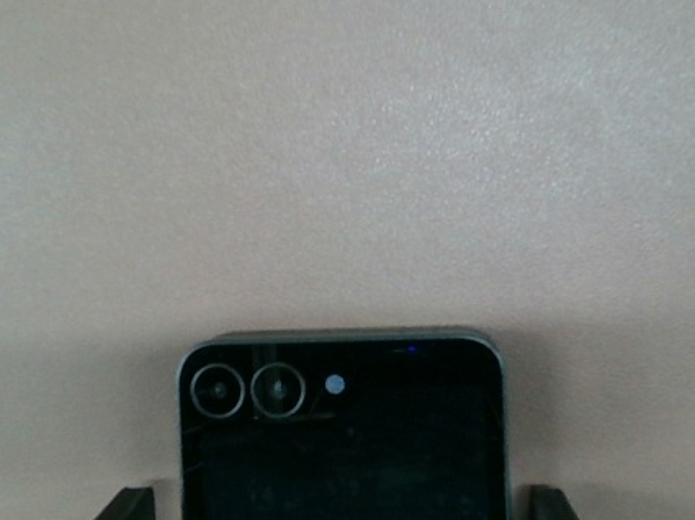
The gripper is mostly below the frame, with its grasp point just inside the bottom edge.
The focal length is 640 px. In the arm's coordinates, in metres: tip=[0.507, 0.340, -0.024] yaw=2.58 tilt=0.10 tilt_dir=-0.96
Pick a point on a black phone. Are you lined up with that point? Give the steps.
Black phone: at (347, 481)
Going straight down, the gripper lands at: (343, 503)
Offset right in the picture: about 0.006 m
Offset up in the picture: about 0.018 m
Picture right, in the arm's axes = (cos(yaw), sin(yaw)) = (cos(2.58), sin(2.58)) = (-0.846, 0.533)
Picture up, in the arm's axes = (-sin(yaw), cos(yaw)) = (-0.533, -0.846)
Move = offset right * picture right + offset up * picture up = 0.006 * (-0.846, 0.533) + 0.018 * (-0.533, -0.846) = (-0.015, -0.012) m
New position = tip + move = (0.507, 0.340) + (-0.015, -0.012) = (0.492, 0.328) m
Distance to move = sqrt((-0.015)^2 + (-0.012)^2) = 0.019 m
Lined up (within 0.02 m)? 0.019 < 0.02, so yes
